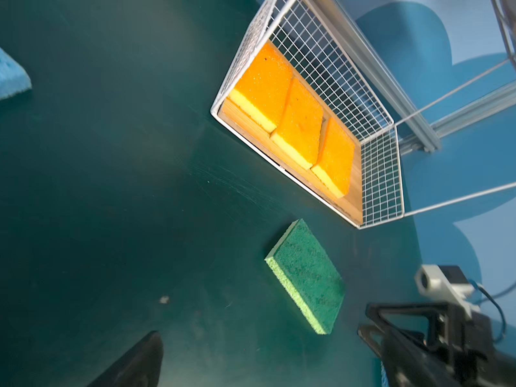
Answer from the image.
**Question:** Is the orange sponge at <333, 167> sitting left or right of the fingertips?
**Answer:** Right.

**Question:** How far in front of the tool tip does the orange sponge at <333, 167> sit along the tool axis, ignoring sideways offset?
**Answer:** About 24.1 centimeters.

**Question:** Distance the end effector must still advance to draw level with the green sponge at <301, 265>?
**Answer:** About 12.7 centimeters.

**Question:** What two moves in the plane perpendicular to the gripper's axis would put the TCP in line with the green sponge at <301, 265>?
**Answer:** Right 3.1 centimeters; down 8.1 centimeters.

